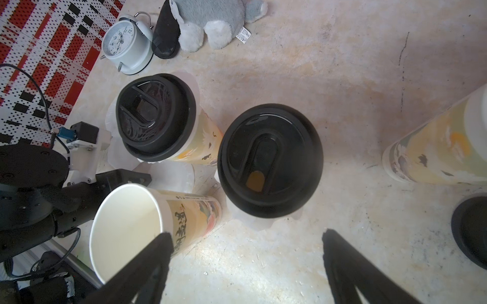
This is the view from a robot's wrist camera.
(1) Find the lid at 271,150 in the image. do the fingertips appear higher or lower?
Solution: lower
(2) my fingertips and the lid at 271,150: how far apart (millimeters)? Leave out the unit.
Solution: 66
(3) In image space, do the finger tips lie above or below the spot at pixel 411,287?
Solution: above
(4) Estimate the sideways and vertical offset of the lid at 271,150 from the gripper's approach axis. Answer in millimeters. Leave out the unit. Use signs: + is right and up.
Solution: +20, +28
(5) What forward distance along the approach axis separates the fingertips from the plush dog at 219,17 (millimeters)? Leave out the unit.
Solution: 356
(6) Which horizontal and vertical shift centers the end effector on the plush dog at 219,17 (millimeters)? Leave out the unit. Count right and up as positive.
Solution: -57, +157
